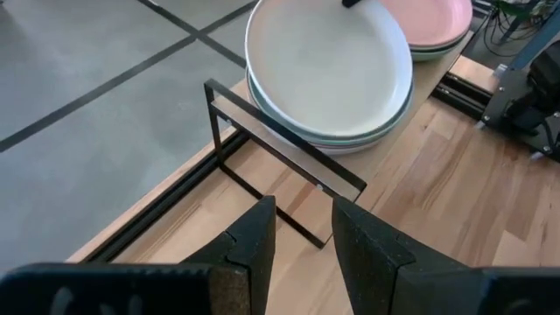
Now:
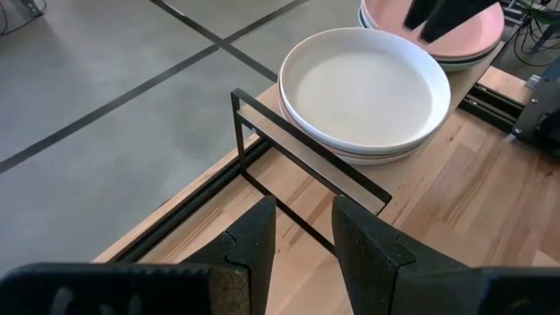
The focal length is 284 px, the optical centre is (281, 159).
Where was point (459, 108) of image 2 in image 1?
[433, 96]
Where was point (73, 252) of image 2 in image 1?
[48, 254]
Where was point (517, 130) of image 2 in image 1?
[486, 118]
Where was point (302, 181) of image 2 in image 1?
[280, 173]
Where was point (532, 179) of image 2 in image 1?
[499, 164]
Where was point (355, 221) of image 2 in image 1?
on the gripper
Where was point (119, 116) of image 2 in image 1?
[92, 111]
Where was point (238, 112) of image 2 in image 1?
[212, 103]
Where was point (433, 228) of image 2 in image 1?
[409, 214]
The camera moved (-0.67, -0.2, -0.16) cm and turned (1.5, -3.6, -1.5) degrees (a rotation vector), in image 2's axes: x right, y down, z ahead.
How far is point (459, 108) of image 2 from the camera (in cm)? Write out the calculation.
Match in image 1: (433, 96)
Lens distortion: small
Corrected for the turn = (433, 96) rotated by (-1.5, 3.6, 1.5) degrees = (457, 106)
Disparity in x = 457 - 459 = -2 px, too small to triangulate
Estimated depth: about 57.9 cm
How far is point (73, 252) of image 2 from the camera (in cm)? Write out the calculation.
Match in image 1: (48, 254)
Lens distortion: small
Corrected for the turn = (48, 254) rotated by (-1.5, 3.6, 1.5) degrees = (72, 252)
Disparity in x = 72 - 73 = -1 px, too small to triangulate
Estimated depth: about 120.1 cm
